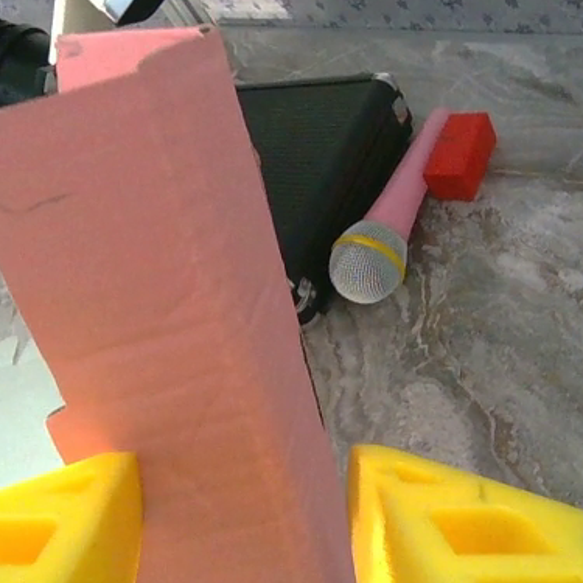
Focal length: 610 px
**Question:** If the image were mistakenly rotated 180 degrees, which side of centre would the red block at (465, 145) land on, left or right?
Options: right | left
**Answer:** left

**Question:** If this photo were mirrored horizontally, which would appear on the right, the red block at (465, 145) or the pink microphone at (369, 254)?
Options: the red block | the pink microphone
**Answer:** the pink microphone

